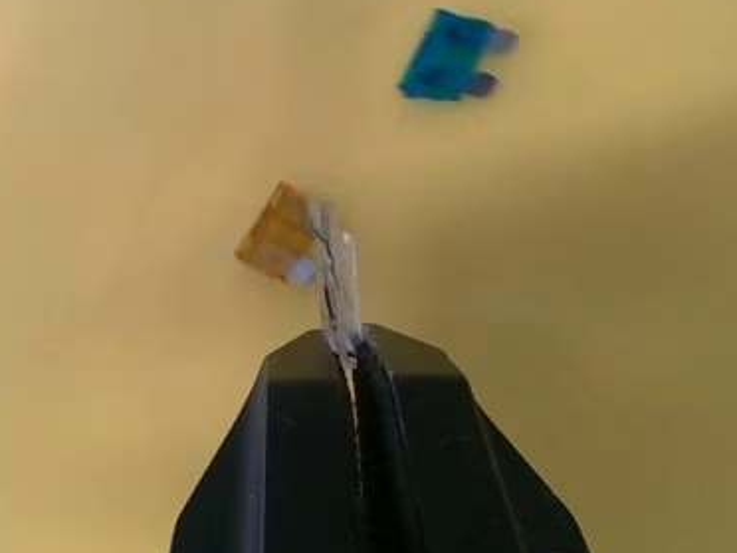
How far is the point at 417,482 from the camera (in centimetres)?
6.7

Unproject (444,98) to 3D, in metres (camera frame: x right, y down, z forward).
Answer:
(0.014, -0.035, 0.154)

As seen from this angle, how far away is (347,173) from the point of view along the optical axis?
0.161 m

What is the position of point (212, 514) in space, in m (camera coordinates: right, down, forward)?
(-0.013, 0.020, 0.066)

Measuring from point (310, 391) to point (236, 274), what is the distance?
97 millimetres

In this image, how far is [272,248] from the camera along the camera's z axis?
0.159m

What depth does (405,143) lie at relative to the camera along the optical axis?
6.13 inches

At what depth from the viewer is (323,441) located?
6.8 centimetres

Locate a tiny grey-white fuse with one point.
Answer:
(335, 282)

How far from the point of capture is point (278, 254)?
0.521ft

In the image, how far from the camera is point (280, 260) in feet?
0.519

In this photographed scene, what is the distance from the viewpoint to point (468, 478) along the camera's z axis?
6.8 cm
